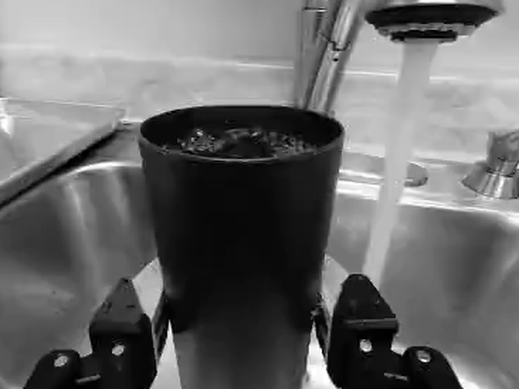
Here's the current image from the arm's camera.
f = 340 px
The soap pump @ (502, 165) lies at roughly 348 mm from the camera.
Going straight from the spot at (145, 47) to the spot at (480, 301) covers 518 mm.
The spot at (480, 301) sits 367 mm from the camera.
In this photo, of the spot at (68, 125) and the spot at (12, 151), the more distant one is the spot at (68, 125).
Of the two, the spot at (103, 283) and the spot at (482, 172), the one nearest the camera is the spot at (482, 172).
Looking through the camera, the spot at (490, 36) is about 400 mm away.
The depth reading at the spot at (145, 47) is 475 mm.
